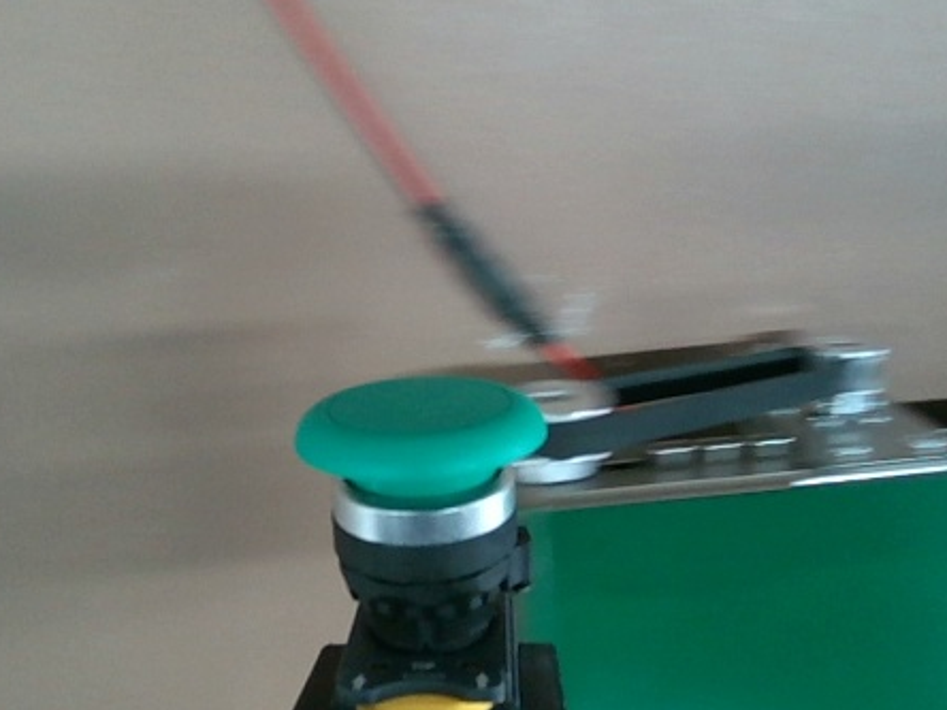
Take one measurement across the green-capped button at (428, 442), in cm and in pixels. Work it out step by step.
Actual size ≈ 3.5 cm
Edge pixels: (295, 442), (540, 442)
Size in pixels = 540 − 295 = 245 px
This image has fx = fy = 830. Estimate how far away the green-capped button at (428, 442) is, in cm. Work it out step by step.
Distance from the camera = focal length × actual size ÷ size in pixels = 830 × 3.5 ÷ 245 = 11.9 cm
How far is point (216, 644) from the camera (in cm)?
29.6
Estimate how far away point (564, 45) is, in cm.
24.6
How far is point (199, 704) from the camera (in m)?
0.303
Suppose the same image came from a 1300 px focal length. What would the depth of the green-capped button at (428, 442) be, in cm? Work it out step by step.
Distance from the camera = focal length × actual size ÷ size in pixels = 1300 × 3.5 ÷ 245 = 18.6 cm
